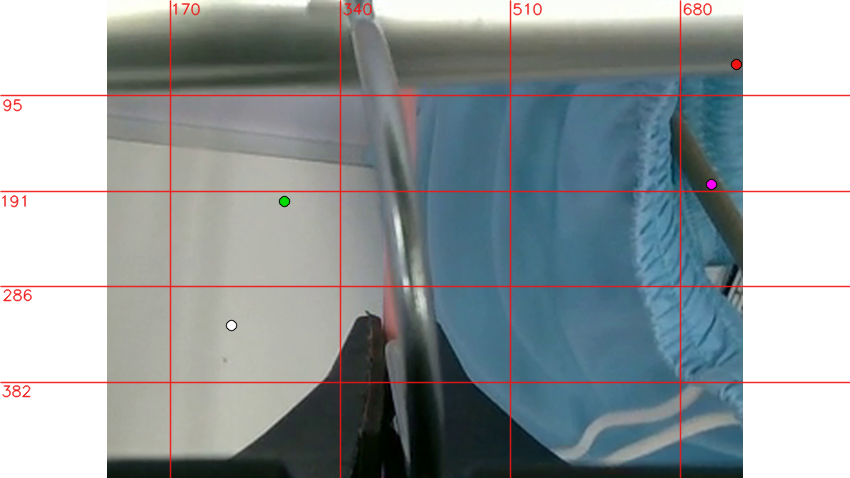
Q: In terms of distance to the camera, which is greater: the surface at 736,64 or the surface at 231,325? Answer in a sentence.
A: Ranking the surface at 736,64 and the surface at 231,325 by depth, the farther comes out as the surface at 231,325.
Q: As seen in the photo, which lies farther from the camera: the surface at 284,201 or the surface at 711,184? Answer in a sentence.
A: Checking the surface at 284,201 against the surface at 711,184, the farther from the camera turns out to be the surface at 284,201.
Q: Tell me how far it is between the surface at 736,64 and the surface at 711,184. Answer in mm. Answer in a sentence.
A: The segment joining the surface at 736,64 and the surface at 711,184 has a length of 171 millimeters.
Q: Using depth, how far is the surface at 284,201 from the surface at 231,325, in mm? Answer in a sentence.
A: In the real scene, the surface at 284,201 and the surface at 231,325 are separated by 120 millimeters, point to point.
